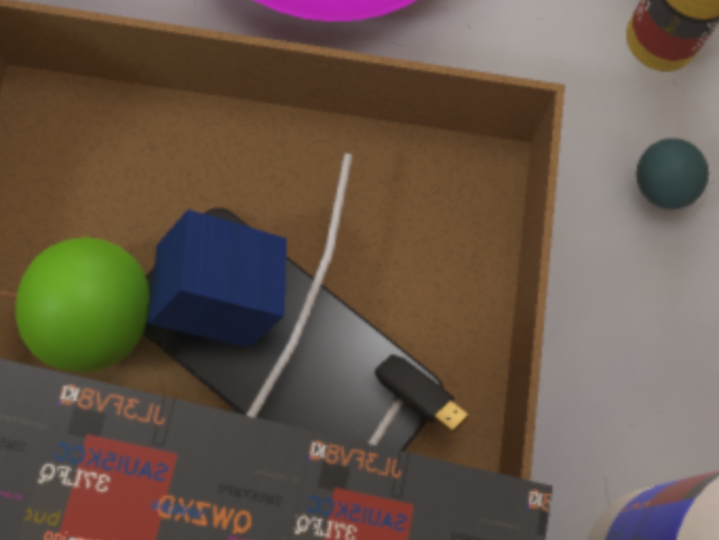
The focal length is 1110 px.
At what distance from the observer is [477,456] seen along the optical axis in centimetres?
57.6

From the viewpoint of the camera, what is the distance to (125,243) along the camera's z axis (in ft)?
1.96

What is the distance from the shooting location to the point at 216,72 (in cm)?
59.2

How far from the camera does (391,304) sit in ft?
1.95

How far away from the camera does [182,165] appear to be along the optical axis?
611 millimetres

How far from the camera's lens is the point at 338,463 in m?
0.37

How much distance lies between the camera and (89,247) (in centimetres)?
53.6

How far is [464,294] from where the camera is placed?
598mm

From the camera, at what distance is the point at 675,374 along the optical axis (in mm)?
594
